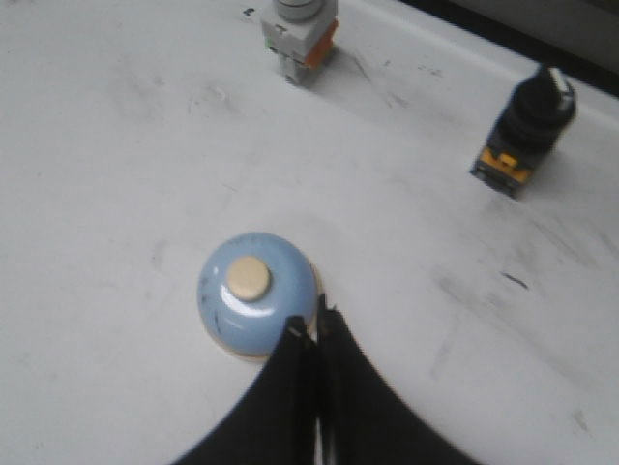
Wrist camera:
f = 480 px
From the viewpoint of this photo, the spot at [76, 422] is 23.4 centimeters away.
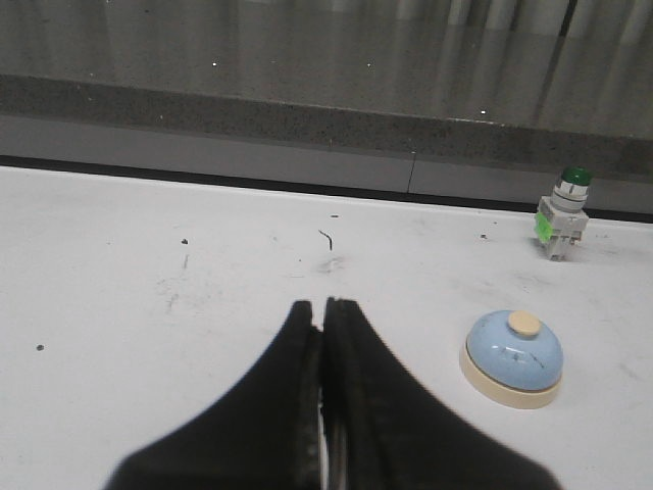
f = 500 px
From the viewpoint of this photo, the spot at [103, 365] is 30.5 centimeters away.
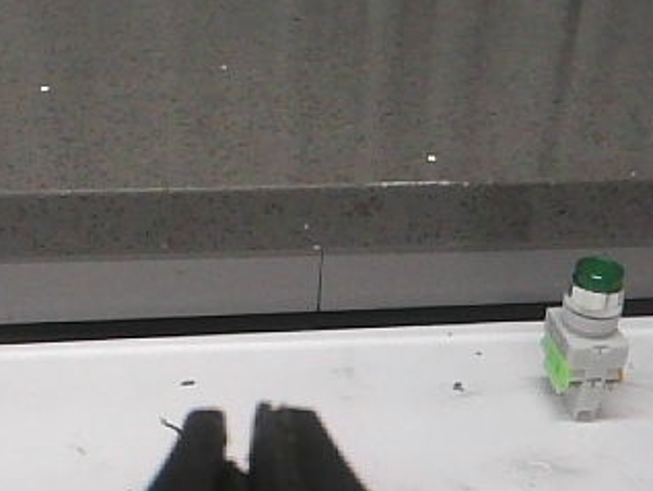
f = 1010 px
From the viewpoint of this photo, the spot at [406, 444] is 50.6 centimeters away.
